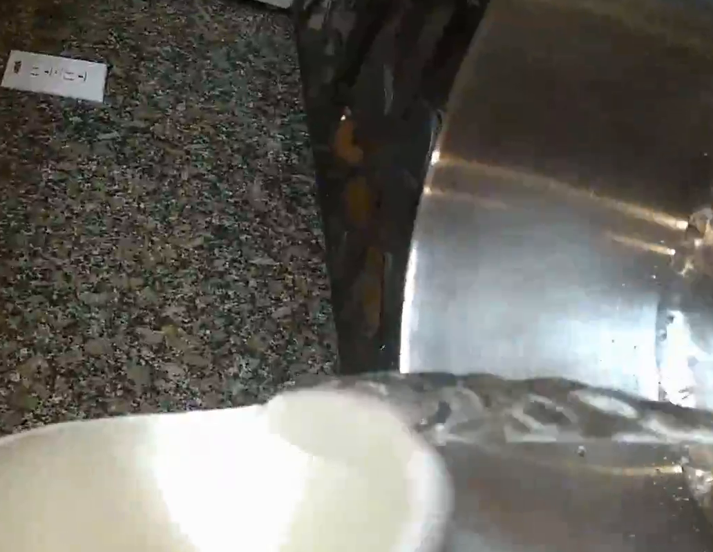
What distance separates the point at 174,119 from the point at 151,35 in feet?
0.535

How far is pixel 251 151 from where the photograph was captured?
786mm

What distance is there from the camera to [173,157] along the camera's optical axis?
727 millimetres

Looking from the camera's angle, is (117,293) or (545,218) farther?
(117,293)

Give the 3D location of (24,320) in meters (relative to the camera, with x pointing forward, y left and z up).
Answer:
(0.527, 0.272, -0.027)

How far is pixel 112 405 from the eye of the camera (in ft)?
1.674

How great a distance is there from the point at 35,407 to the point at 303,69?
0.495 meters

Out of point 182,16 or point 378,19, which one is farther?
point 182,16

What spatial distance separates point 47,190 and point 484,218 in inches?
20.80

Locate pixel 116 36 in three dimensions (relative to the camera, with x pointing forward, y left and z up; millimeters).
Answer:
(831, 282, 303)

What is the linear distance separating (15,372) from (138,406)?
10.4 cm

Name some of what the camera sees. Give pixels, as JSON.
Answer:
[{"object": "steel pot", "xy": [658, 228]}]

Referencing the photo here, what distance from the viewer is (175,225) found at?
66.7 centimetres

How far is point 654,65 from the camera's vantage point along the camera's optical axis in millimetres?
206

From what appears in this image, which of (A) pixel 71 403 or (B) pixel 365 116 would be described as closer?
(A) pixel 71 403

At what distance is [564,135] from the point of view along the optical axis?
217 mm

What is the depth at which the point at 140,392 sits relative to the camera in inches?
20.81

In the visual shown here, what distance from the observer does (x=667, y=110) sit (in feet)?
0.685
